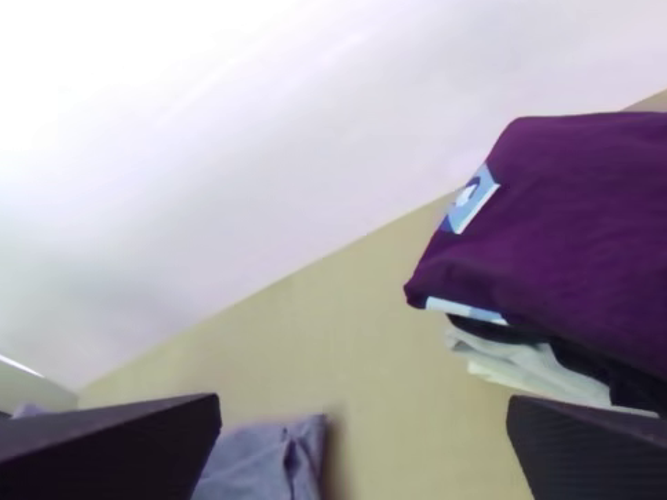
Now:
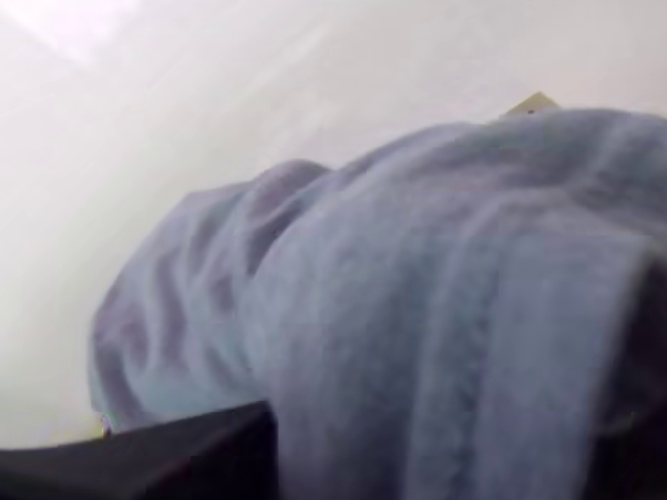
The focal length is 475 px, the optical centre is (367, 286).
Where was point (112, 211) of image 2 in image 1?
[313, 83]
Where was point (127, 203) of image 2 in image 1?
[333, 77]
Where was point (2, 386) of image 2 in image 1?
[97, 268]
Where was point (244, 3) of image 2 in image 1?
out of view
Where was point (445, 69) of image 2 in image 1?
[637, 24]
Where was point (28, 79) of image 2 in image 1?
out of view
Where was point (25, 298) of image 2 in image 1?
[170, 166]
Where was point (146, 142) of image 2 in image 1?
[377, 21]
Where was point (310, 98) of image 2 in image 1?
[534, 19]
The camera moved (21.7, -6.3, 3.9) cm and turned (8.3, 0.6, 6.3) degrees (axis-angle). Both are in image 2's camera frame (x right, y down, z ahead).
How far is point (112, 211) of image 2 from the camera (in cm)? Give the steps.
Match in image 1: (313, 83)
Lens distortion: too large to triangulate
Depth by eye ≈ 50.7 cm
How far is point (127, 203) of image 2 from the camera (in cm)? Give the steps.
Match in image 1: (333, 77)
Lens distortion: too large to triangulate
Depth by eye ≈ 50.5 cm
